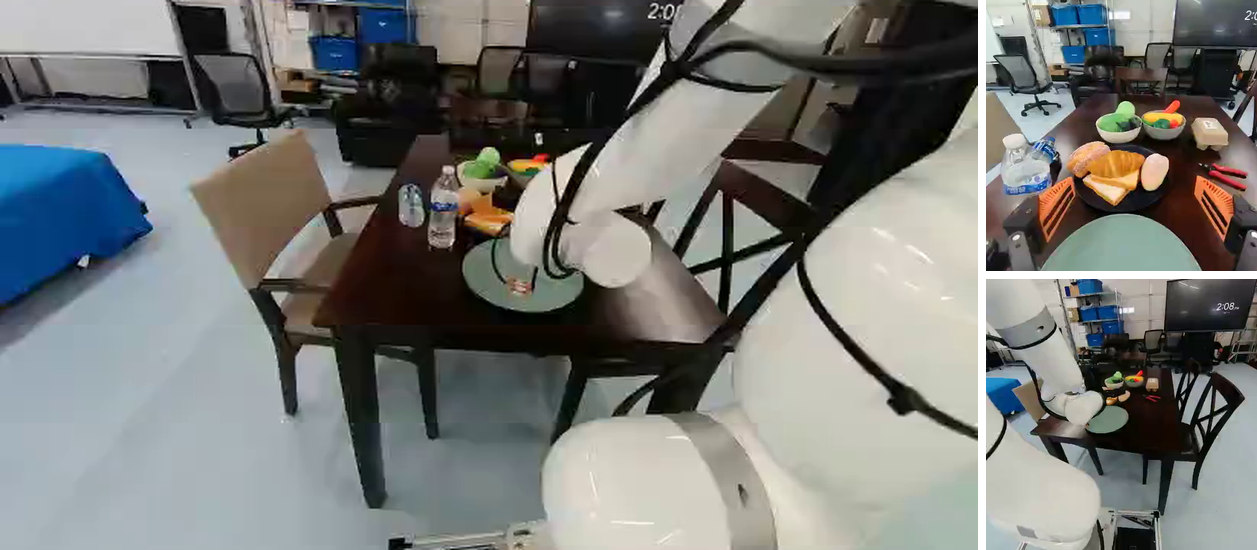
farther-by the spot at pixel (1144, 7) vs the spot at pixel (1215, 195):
277.6cm
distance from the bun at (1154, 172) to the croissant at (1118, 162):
8.8cm
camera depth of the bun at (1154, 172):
35.6cm
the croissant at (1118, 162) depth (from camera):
35.2cm
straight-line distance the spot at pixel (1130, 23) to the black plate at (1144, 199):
351.4cm
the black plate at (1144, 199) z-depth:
34.0cm
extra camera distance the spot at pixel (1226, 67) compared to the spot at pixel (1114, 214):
239.0cm
